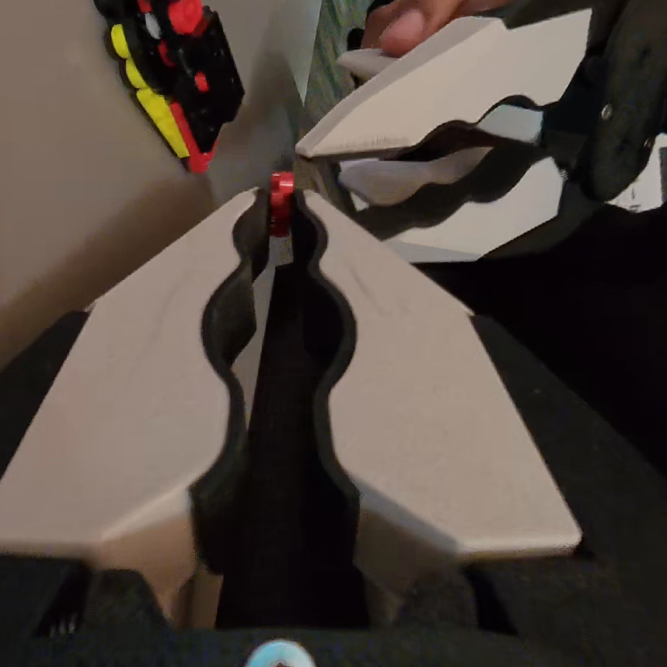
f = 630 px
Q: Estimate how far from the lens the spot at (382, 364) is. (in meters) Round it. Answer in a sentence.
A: In this image, the depth of the spot at (382, 364) is roughly 0.09 meters.
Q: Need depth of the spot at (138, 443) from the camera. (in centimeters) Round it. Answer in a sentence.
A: Measured from the camera, the spot at (138, 443) is 8 centimeters away.
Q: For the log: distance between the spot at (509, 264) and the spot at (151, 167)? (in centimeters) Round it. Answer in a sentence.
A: The distance separating the spot at (509, 264) and the spot at (151, 167) is roughly 20 centimeters.
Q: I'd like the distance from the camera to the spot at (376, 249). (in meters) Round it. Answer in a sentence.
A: Seen from the camera, the spot at (376, 249) lies at a depth of 0.11 meters.
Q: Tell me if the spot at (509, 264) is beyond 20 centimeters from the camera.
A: yes
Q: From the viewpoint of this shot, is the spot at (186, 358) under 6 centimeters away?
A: no
